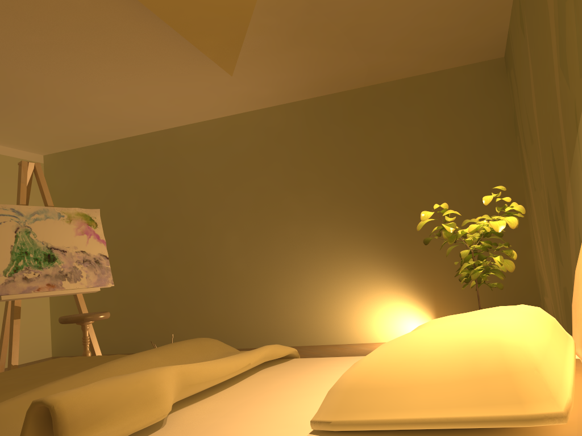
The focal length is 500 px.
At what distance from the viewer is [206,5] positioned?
2.67 meters

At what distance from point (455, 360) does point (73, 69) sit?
3.77 m

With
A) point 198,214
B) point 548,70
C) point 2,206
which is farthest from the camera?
point 198,214

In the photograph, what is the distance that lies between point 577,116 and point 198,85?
10.3 feet

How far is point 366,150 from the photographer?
15.6 feet

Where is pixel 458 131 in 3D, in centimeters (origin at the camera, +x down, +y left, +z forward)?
(-77, -149, 448)

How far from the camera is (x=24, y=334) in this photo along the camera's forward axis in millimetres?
5549

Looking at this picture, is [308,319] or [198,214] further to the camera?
[198,214]

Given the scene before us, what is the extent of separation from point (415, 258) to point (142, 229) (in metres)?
2.95

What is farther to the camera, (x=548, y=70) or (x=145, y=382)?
(x=548, y=70)

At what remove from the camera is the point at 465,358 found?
946 mm

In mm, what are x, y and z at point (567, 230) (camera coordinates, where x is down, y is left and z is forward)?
(63, -1419, 2587)

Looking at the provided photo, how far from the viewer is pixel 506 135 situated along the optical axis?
4350 mm

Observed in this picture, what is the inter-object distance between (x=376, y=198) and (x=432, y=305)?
108 cm

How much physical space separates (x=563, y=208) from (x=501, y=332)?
1.95 meters

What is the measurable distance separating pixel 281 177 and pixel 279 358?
3216mm

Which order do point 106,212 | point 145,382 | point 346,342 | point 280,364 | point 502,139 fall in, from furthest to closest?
point 106,212 > point 346,342 > point 502,139 > point 280,364 > point 145,382

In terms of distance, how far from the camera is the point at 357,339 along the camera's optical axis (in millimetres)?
4666

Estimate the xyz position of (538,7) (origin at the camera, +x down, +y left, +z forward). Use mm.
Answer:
(-1073, -1262, 2569)

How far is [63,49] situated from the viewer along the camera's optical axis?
351 centimetres

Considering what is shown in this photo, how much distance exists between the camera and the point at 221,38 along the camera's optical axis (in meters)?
3.05

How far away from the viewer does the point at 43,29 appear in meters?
3.22

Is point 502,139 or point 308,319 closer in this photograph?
point 502,139
